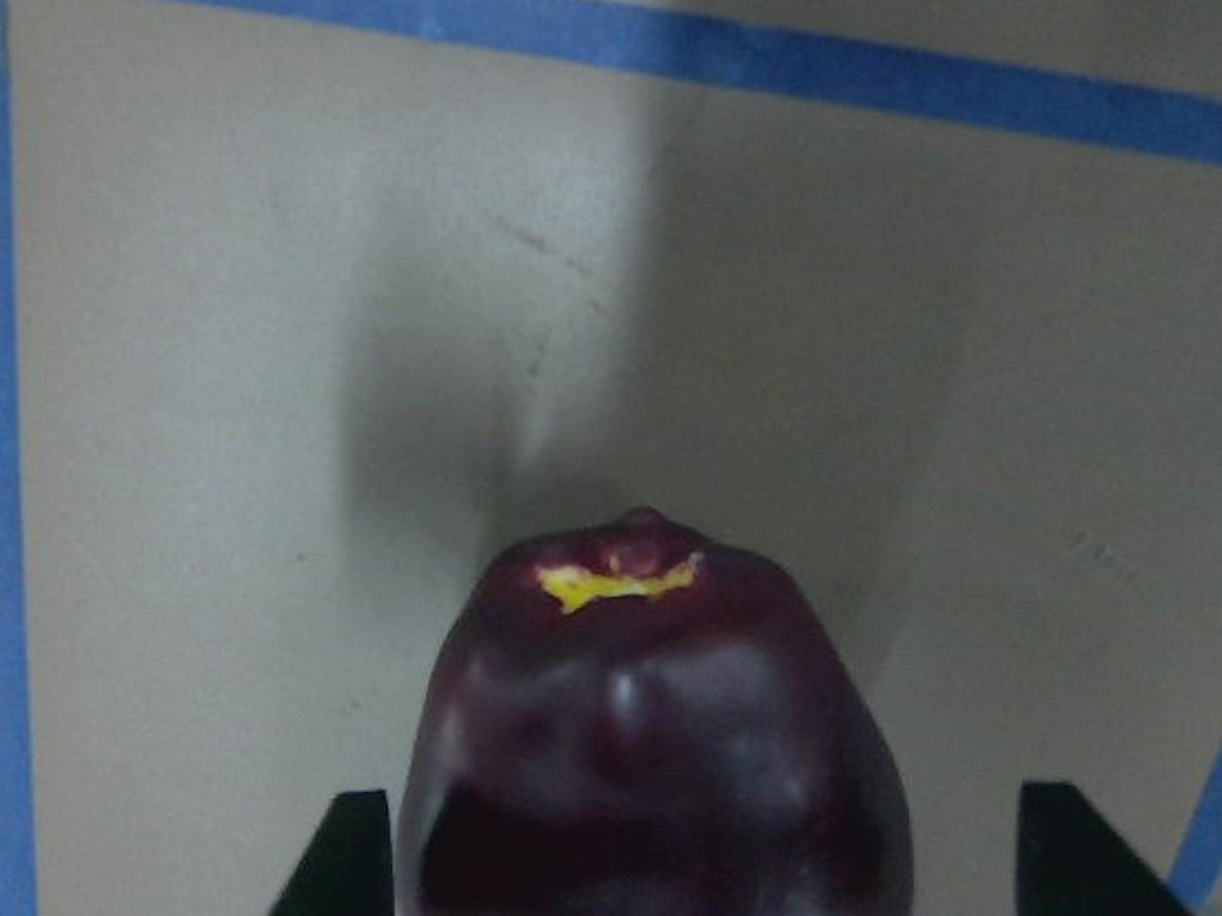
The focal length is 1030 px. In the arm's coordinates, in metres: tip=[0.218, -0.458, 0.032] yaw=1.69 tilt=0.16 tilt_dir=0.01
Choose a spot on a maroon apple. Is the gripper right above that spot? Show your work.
Maroon apple: pixel (653, 784)
Going straight down, the gripper lands at: (697, 807)
Error right in the image: about -0.007 m
Error up in the image: about 0.014 m
Image right, in the arm's axes = (cos(yaw), sin(yaw)) = (cos(1.69), sin(1.69)) = (-0.119, 0.993)
Image up, in the arm's axes = (-sin(yaw), cos(yaw)) = (-0.993, -0.119)
Move = error right * image right + error up * image up = -0.007 * (-0.119, 0.993) + 0.014 * (-0.993, -0.119) = (-0.013, -0.009) m
Goal = tip + move = (0.218, -0.458) + (-0.013, -0.009) = (0.205, -0.467) m
Length of the move = sqrt((-0.013)^2 + (-0.009)^2) = 0.016 m
Lined up (within 0.02 m)? 0.016 < 0.02, so yes
